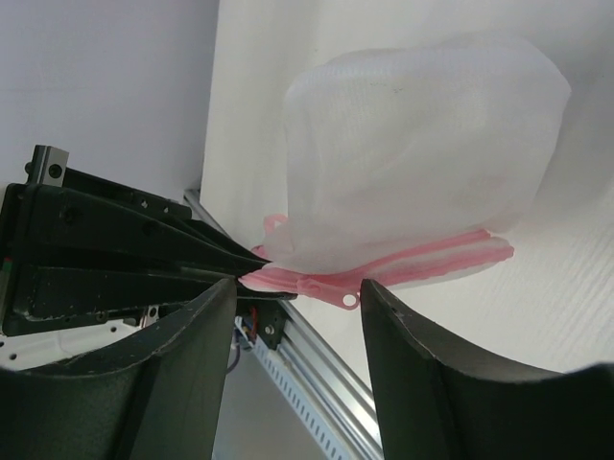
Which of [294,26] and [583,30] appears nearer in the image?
[583,30]

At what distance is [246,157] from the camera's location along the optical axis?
552mm

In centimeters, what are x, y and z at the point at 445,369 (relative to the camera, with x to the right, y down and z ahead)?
(2.5, 2.4, 6.6)

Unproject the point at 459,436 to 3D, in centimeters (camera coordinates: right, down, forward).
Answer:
(2.5, 3.3, 6.0)

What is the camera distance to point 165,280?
178mm

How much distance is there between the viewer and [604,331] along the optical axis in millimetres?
220

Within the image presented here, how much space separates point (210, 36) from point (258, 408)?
644 millimetres

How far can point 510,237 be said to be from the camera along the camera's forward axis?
0.258 meters

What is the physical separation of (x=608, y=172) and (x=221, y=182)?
529mm

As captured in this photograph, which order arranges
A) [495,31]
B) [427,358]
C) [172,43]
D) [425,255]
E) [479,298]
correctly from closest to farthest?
1. [427,358]
2. [425,255]
3. [495,31]
4. [479,298]
5. [172,43]

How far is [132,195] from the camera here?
20.0cm

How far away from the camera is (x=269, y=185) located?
51.0cm

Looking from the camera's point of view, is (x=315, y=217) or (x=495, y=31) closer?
(x=315, y=217)

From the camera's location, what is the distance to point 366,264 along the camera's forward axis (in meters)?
0.191

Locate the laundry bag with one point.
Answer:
(422, 154)

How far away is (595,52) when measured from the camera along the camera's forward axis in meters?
0.210

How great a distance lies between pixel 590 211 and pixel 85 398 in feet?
0.863

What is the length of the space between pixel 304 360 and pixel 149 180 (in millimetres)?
472
